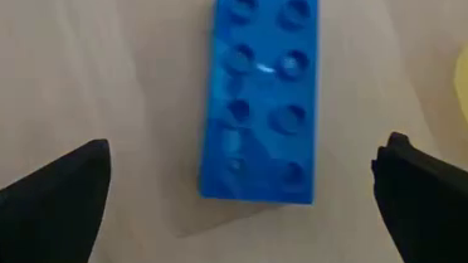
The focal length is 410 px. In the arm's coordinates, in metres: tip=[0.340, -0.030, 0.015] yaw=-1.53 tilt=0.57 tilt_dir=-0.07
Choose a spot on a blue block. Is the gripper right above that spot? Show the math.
Blue block: pixel (262, 91)
Where the gripper would land: (238, 154)
Error right in the picture: about 0.006 m
Error up in the picture: about 0.017 m
Picture right, in the arm's axes = (cos(yaw), sin(yaw)) = (cos(-1.53), sin(-1.53)) = (0.041, -0.999)
Picture up, in the arm's axes = (-sin(yaw), cos(yaw)) = (0.999, 0.041)
Move = error right * picture right + error up * picture up = 0.006 * (0.041, -0.999) + 0.017 * (0.999, 0.041) = (0.017, -0.005) m
Goal = tip + move = (0.340, -0.030) + (0.017, -0.005) = (0.357, -0.035) m
Distance to move = sqrt(0.017^2 + (-0.005)^2) = 0.018 m
Lined up (within 0.02 m)? 0.018 < 0.02, so yes
